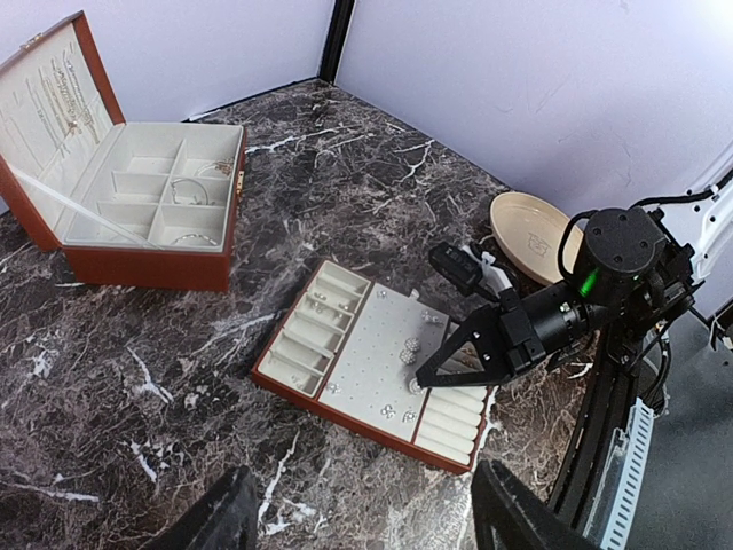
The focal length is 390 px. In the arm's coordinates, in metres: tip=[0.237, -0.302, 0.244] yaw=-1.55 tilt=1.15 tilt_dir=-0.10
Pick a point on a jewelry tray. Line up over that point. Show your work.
Jewelry tray: at (332, 358)
Going straight down, the gripper lands at: (290, 533)
Offset right in the picture ≈ 0.026 m
Offset up in the picture ≈ 0.154 m
Picture right, in the arm's axes = (cos(yaw), sin(yaw)) = (cos(-1.55), sin(-1.55)) = (0.021, -1.000)
Picture up, in the arm's axes = (-sin(yaw), cos(yaw)) = (1.000, 0.021)
Move = offset right * picture right + offset up * picture up = 0.026 * (0.021, -1.000) + 0.154 * (1.000, 0.021) = (0.155, -0.023) m
Target = tip + move = (0.237, -0.302) + (0.155, -0.023) = (0.392, -0.325) m
Length of the move = sqrt(0.155^2 + (-0.023)^2) = 0.157 m
Already lined up (within 0.02 m)? 0.157 >= 0.02, so no
